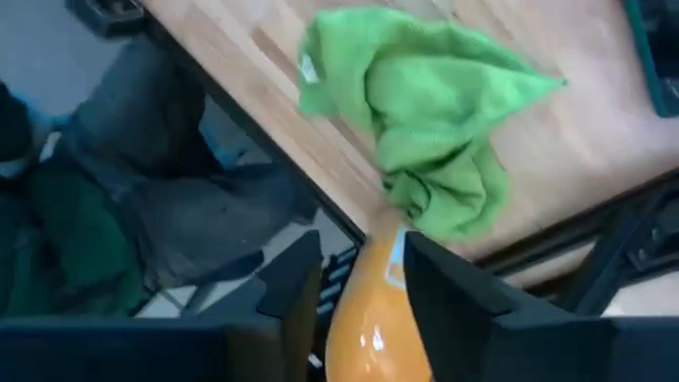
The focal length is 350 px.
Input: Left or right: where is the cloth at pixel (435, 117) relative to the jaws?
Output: right
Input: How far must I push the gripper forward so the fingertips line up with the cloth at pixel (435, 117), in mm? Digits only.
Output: 175
